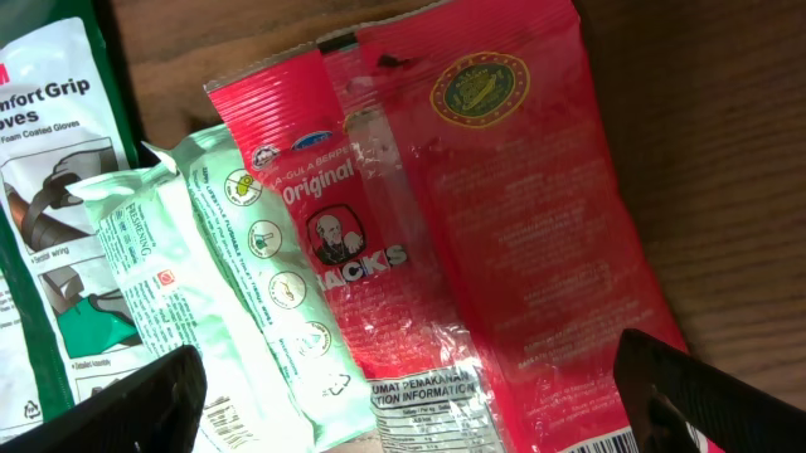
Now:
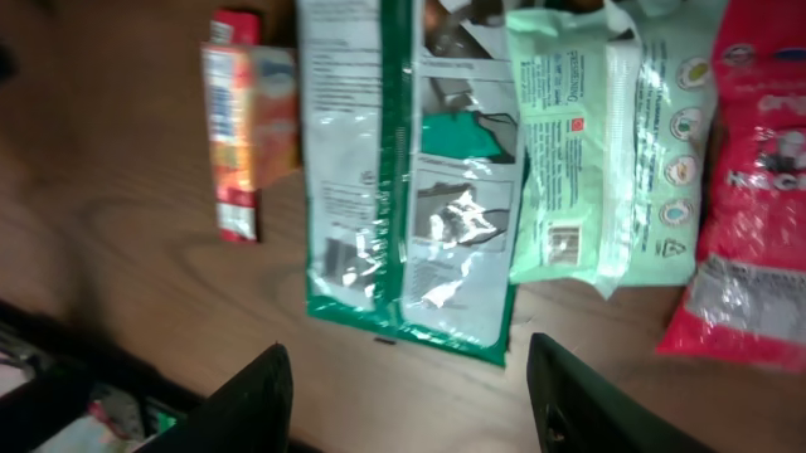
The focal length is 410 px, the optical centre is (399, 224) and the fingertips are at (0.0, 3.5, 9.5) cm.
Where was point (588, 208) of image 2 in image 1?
[225, 367]
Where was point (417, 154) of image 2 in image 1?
[68, 361]
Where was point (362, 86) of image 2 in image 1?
out of view
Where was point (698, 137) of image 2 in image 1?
[288, 249]
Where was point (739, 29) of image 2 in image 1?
[251, 134]
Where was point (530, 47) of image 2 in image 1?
[99, 213]
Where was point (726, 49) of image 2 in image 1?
[252, 156]
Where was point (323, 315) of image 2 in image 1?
out of view
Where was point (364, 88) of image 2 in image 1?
[1, 306]
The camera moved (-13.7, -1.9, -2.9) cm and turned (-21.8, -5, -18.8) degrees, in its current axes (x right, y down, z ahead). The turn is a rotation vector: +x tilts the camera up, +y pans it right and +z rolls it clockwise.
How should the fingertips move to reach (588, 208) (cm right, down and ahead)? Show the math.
Same point in image 1: (225, 367)
Lens distortion: small
Corrected for the turn = (225, 367) rotated by (21.8, 5, 18.8) degrees = (261, 153)
Disparity in x = 261 - 588 = -327 px
Pixels from centre = 261 - 399 = -138 px
Depth = (focal length * move right - pixels from centre * move ahead) / disparity = (410 * (-13.7) - (-138) * (-2.9)) / (-327) = (-5617 - 400.2) / (-327) = -6017.2 / (-327) = 18.4 cm
Right of the camera = (x - centre x) * depth / focal length = (588 - 399) * 18.4 / 410 = 8.5 cm
Down from the camera = (y - centre y) * depth / focal length = (208 - 224) * 18.4 / 410 = -0.7 cm
Offset = (right, down, depth) - fingertips = (8.5, -0.7, 18.4) - (0.0, 3.5, 9.5) = (8.5, -4.2, 8.9) cm
Between the fingers? no
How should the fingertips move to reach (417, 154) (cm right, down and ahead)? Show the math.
Same point in image 1: (68, 361)
Lens distortion: small
Corrected for the turn = (68, 361) rotated by (21.8, 5, 18.8) degrees = (124, 100)
Disparity in x = 124 - 417 = -293 px
Pixels from centre = 124 - 399 = -275 px
Depth = (focal length * move right - pixels from centre * move ahead) / disparity = (410 * (-13.7) - (-275) * (-2.9)) / (-293) = (-5617 - 797.5) / (-293) = -6414.5 / (-293) = 21.9 cm
Right of the camera = (x - centre x) * depth / focal length = (417 - 399) * 21.9 / 410 = 1.0 cm
Down from the camera = (y - centre y) * depth / focal length = (154 - 224) * 21.9 / 410 = -3.7 cm
Offset = (right, down, depth) - fingertips = (1.0, -3.7, 21.9) - (0.0, 3.5, 9.5) = (1.0, -7.2, 12.4) cm
Between the fingers? no
